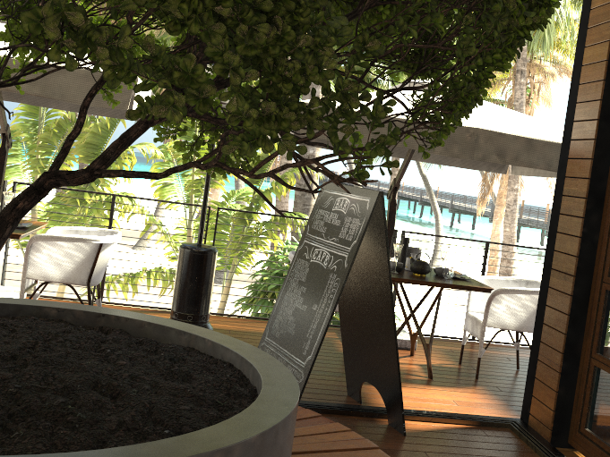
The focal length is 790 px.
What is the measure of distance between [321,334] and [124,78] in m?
3.39

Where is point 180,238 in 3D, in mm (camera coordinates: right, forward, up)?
(-2178, 14113, -169)

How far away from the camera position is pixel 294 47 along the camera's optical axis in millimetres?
1193

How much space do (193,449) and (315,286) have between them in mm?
2936

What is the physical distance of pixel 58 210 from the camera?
12311 mm

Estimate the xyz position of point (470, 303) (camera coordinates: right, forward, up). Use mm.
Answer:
(1384, 6585, -629)

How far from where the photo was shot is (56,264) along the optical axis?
571cm

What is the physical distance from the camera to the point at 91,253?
18.8ft

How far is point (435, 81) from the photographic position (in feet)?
5.93

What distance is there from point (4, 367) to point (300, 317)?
8.70ft

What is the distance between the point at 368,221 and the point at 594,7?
201cm

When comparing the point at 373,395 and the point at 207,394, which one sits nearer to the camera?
the point at 207,394

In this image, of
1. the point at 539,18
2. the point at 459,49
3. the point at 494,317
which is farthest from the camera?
the point at 494,317

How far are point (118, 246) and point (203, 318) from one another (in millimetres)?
21542

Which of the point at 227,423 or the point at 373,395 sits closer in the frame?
the point at 227,423

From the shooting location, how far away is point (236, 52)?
47.5 inches

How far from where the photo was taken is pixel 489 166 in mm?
7627

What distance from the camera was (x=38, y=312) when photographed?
2903 mm

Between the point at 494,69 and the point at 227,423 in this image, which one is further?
the point at 227,423

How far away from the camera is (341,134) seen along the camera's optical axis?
5.03 meters

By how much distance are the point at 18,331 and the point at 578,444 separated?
3364 millimetres

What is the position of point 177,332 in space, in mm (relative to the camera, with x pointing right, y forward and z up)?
(-441, 2810, -361)

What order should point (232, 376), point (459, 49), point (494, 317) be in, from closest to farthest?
point (459, 49)
point (232, 376)
point (494, 317)
